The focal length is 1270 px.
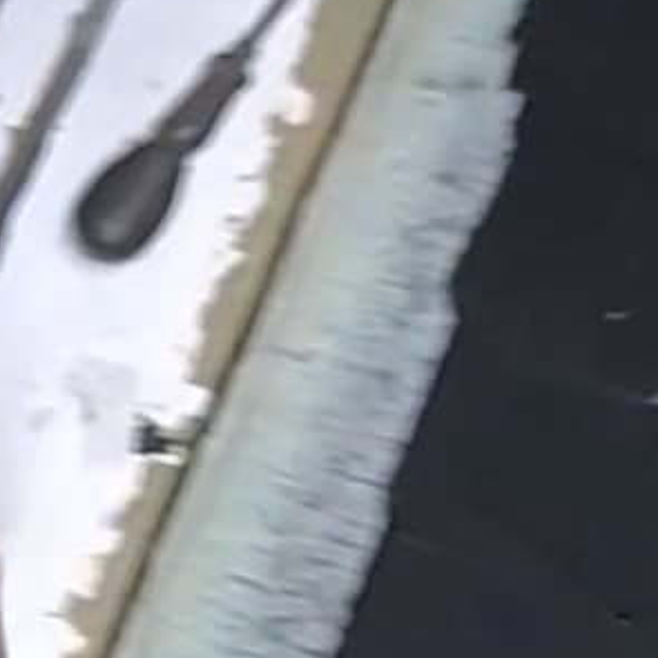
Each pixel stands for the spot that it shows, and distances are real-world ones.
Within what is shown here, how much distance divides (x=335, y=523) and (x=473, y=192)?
0.148 meters

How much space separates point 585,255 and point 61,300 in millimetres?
221

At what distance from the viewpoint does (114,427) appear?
536 mm

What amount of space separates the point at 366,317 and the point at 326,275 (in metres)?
0.023

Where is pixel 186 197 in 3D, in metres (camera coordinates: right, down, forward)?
(-0.063, -0.058, 0.558)

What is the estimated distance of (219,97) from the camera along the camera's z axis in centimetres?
55.2

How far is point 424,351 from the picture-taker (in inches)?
20.60

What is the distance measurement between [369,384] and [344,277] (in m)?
0.044

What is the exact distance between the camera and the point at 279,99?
579mm

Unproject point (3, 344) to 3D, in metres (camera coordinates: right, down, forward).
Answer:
(-0.137, 0.007, 0.534)

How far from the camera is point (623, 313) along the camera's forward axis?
525mm

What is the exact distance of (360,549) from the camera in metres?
0.502

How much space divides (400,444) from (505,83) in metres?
0.164

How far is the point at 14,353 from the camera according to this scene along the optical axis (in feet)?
1.752

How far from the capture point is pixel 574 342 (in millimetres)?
522

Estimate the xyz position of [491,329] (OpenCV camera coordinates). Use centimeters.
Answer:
(6.5, -0.1, 52.4)

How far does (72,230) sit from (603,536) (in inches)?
9.81

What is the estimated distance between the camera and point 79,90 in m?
0.576
